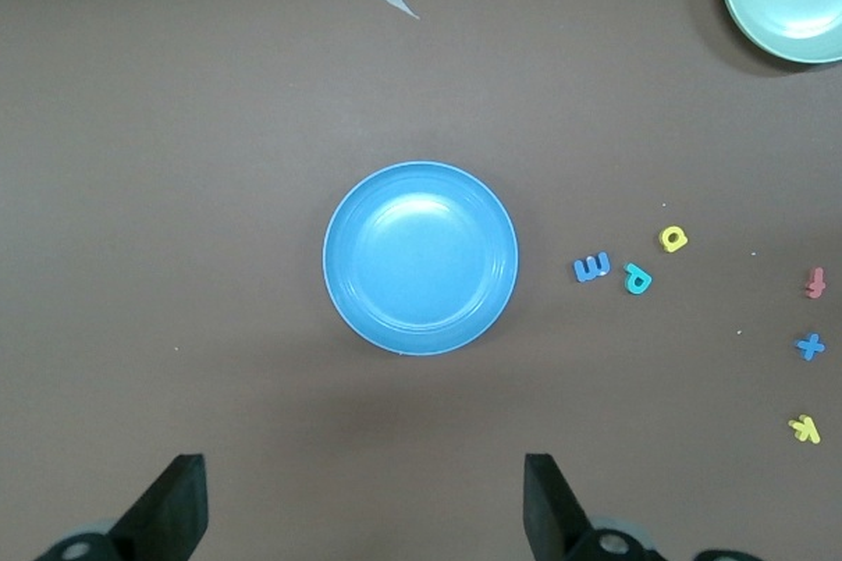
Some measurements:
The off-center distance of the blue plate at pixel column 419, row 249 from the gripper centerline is 3 cm right.
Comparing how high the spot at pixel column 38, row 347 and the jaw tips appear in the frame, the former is higher.
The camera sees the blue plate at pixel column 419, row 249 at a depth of 56 cm.
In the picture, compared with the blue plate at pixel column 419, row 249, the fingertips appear lower.
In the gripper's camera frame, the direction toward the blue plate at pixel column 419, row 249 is up.
